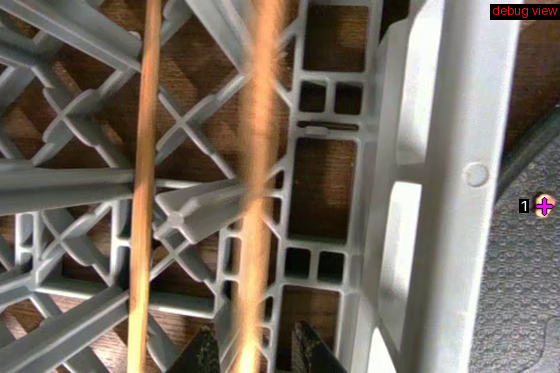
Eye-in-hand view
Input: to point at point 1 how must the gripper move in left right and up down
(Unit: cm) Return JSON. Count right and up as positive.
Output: {"right_cm": 11.4, "up_cm": 0.9}
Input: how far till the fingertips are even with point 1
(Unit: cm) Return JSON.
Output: {"answer_cm": 6.3}
